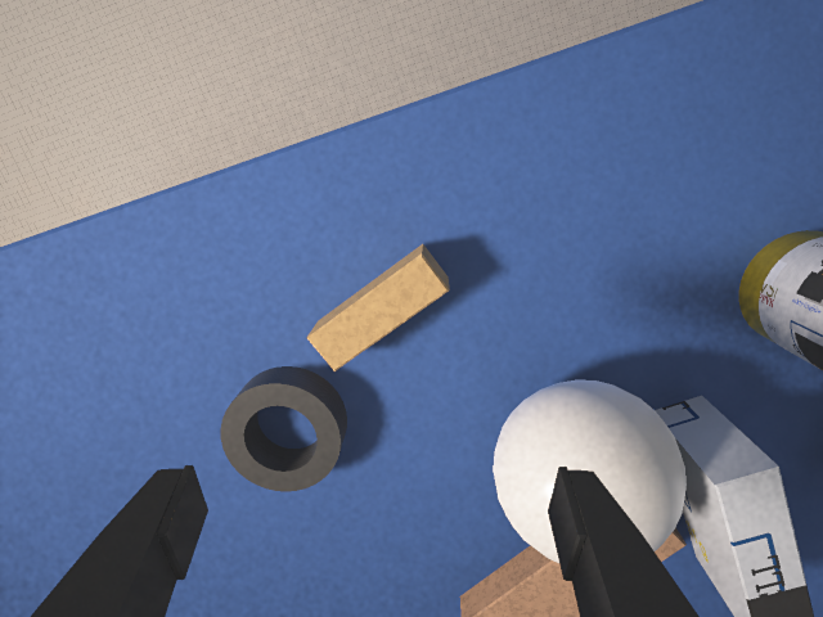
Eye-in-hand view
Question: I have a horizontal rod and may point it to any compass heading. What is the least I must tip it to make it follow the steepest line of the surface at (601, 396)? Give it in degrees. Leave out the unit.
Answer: 82

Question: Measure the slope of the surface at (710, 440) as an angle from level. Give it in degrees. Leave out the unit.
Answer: 90

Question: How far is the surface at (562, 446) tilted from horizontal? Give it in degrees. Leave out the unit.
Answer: 51

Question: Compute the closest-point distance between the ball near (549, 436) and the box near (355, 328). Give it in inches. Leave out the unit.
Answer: 2

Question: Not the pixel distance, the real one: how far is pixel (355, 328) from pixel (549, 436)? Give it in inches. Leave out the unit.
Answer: 3

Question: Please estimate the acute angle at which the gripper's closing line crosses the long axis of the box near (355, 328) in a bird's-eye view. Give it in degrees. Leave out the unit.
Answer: 37

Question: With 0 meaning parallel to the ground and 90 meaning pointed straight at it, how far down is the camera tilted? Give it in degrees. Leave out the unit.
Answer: 73

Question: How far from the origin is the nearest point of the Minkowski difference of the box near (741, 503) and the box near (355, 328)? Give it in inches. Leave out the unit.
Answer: 4

